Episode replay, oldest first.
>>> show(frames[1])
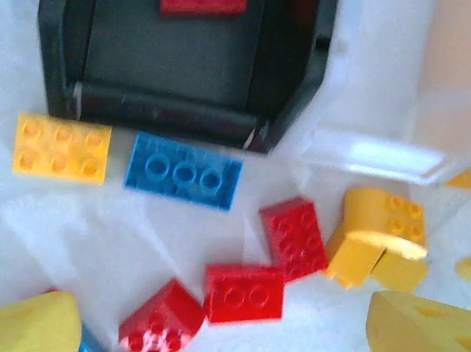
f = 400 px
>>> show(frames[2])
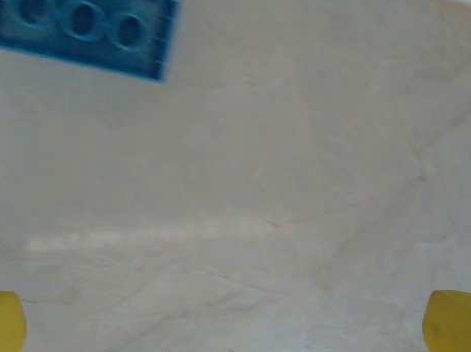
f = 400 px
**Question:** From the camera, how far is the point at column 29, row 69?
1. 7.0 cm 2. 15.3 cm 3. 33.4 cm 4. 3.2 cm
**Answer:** 2

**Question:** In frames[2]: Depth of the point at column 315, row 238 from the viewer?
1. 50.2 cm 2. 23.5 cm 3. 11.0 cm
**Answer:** 2

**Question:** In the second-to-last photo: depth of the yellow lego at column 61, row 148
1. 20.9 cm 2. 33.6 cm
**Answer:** 1

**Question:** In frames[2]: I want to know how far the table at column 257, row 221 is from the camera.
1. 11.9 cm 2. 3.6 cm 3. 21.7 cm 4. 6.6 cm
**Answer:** 3

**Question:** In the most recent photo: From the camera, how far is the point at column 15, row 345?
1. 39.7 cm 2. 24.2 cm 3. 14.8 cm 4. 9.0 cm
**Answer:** 4

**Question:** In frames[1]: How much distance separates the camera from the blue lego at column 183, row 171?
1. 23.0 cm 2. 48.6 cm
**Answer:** 1

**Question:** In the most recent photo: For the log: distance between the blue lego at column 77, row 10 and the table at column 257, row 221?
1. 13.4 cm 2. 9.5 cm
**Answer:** 1

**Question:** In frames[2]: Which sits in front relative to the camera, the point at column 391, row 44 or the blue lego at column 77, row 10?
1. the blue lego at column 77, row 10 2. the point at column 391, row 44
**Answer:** 1

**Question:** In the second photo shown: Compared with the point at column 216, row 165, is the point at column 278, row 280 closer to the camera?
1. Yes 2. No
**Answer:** 2

